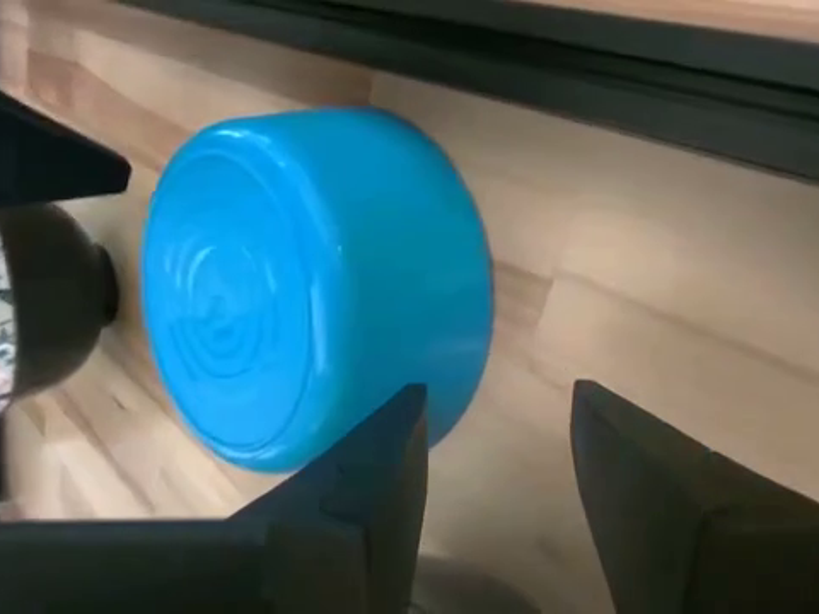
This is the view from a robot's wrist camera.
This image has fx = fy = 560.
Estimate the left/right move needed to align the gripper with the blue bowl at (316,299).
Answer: Left 41 mm.
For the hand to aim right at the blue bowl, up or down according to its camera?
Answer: Up.
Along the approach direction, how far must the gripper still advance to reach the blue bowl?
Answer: 22 mm.
